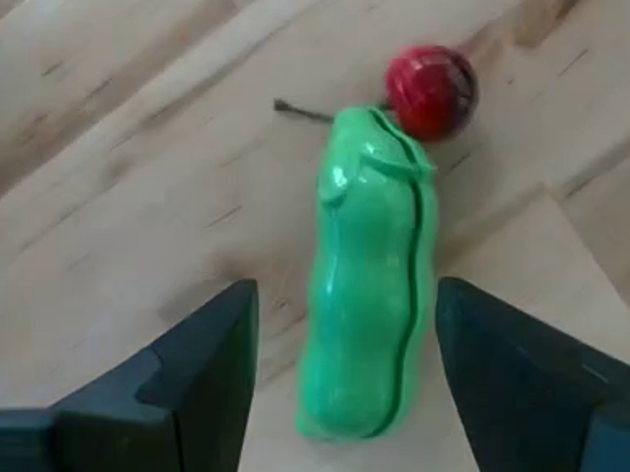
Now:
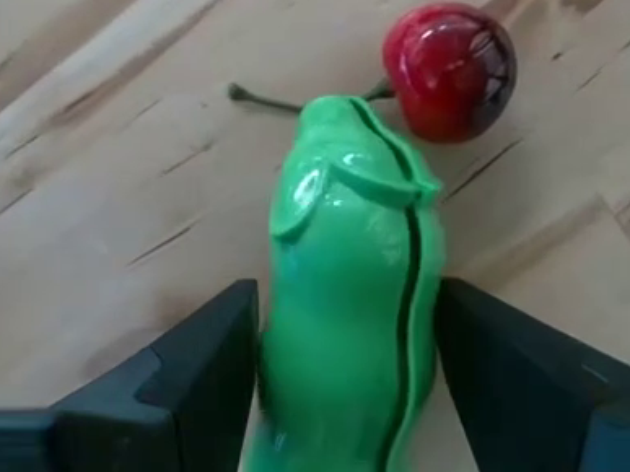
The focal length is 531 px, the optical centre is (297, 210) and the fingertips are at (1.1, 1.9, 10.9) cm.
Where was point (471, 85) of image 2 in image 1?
[447, 102]
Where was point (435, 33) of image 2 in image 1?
[422, 66]
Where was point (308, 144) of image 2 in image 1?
[342, 139]
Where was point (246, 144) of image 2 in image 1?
[287, 142]
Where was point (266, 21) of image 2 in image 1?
[302, 54]
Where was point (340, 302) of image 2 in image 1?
[367, 248]
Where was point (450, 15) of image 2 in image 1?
[432, 54]
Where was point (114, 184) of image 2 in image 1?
[187, 173]
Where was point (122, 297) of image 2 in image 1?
[195, 255]
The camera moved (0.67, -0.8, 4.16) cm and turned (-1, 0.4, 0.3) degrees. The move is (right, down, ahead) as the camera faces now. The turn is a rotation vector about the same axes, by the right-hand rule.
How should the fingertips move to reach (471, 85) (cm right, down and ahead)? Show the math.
In image 1: (447, 102)
Lens distortion: small
Without the rotation = (447, 102) rotated by (1, -0.4, -0.3) degrees = (443, 92)
Disparity in x = 443 - 471 = -28 px
Pixels from centre = 443 - 297 = 146 px
Depth = (focal length × move right - pixels from centre × move ahead) / disparity = (531 × 0.67 - 146 × 4.16) / (-28) = (355.77 - 607.36) / (-28) = -251.59 / (-28) = 9.0 cm
Right of the camera = (x - centre x) × depth / focal length = (471 - 297) × 9.0 / 531 = 2.9 cm
Down from the camera = (y - centre y) × depth / focal length = (85 - 210) × 9.0 / 531 = -2.1 cm
Offset = (right, down, depth) - fingertips = (2.9, -2.1, 9.0) - (1.1, 1.9, 10.9) = (1.8, -4.0, -1.9) cm
Would the fingertips close on that exact spot? no
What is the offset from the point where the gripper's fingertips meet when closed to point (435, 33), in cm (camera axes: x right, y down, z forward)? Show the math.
In image 1: (422, 66)
Lens distortion: small
Without the rotation = (422, 66) rotated by (1, -0.4, -0.3) degrees = (418, 56)
Disparity in y = 56 - 33 = 23 px
Pixels from centre = 56 - 210 = -154 px
Depth = (focal length × move down - pixels from centre × move ahead) / disparity = (531 × (-0.8) - (-154) × 4.16) / 23 = (-424.8 - (-640.64)) / 23 = 215.84 / 23 = 9.4 cm
Right of the camera = (x - centre x) × depth / focal length = (435 - 297) × 9.4 / 531 = 2.4 cm
Down from the camera = (y - centre y) × depth / focal length = (33 - 210) × 9.4 / 531 = -3.1 cm
Offset = (right, down, depth) - fingertips = (2.4, -3.1, 9.4) - (1.1, 1.9, 10.9) = (1.3, -5.0, -1.5) cm
Would the fingertips close on that exact spot? no
